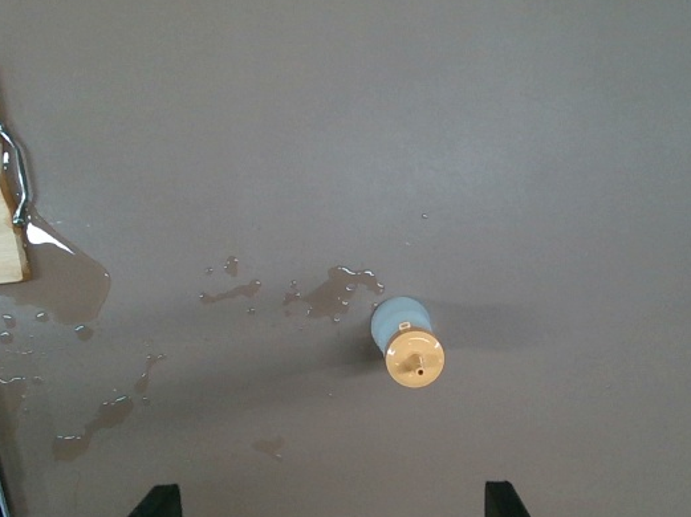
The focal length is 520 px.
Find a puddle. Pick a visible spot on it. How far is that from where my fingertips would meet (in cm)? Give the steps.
Where the fingertips would meet: pixel (335, 489), depth: about 16.4 cm
Puddle: pixel (114, 412), depth: about 62.5 cm
Ahead = object depth - fingertip depth = 62.5 - 16.4 = 46.1 cm
Right of the fingertips: about -30.1 cm
Down from the fingertips: about 7.5 cm
Distance = sqrt(ahead^2 + right^2 + down^2) = sqrt(46.1^2 + (-30.1)^2 + 7.5^2) = 55.6 cm
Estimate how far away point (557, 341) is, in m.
0.63
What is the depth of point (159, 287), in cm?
60.5
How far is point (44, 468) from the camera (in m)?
0.63
